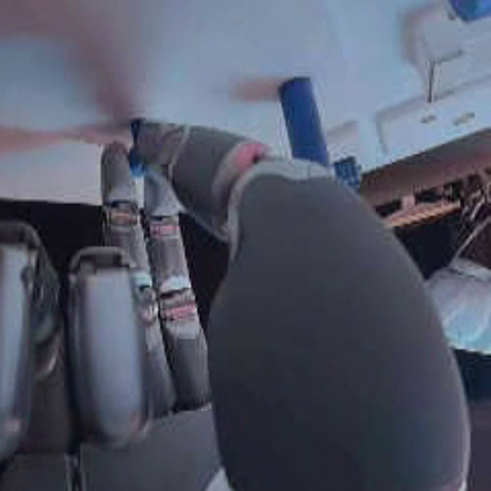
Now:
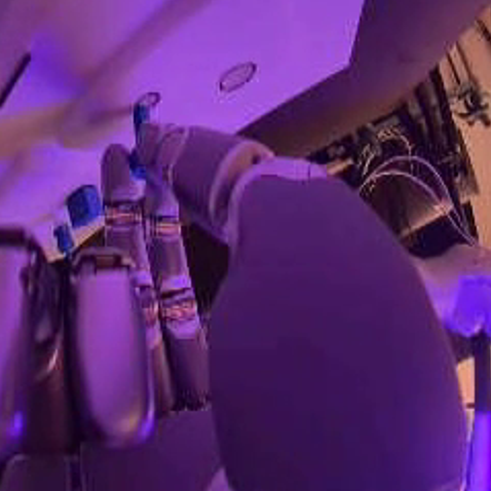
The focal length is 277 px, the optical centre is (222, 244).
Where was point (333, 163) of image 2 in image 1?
[439, 203]
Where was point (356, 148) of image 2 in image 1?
[464, 192]
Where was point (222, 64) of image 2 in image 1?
[460, 110]
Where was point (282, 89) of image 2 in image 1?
[465, 129]
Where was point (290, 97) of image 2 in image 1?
[464, 135]
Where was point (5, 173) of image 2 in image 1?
[339, 127]
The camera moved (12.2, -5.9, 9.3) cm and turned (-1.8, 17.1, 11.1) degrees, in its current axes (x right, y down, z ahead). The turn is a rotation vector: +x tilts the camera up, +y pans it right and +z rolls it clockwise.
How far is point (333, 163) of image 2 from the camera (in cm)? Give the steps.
Match in image 1: (439, 203)
Lens distortion: too large to triangulate
Depth by eye ≈ 145.6 cm
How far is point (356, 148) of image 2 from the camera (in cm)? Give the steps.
Match in image 1: (464, 192)
Lens distortion: too large to triangulate
Depth by eye ≈ 135.8 cm
